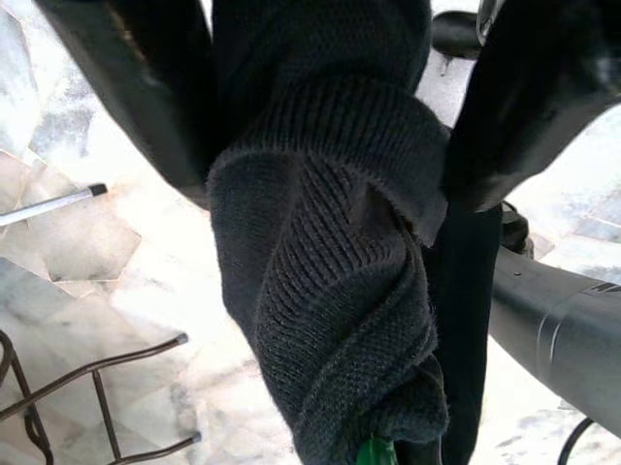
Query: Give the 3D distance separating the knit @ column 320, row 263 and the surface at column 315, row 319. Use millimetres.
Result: 12 mm.
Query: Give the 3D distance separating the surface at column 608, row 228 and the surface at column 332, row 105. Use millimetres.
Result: 897 mm.
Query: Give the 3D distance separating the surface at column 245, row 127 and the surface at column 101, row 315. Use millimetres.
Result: 1081 mm.
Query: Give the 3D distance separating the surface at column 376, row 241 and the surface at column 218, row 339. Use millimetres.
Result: 973 mm.
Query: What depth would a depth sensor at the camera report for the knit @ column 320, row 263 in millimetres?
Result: 72 mm.
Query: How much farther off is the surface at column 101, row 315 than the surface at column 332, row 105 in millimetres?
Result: 920 mm.
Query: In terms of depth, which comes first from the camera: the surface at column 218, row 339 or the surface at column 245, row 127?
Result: The surface at column 245, row 127.
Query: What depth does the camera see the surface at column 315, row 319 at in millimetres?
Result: 75 mm.
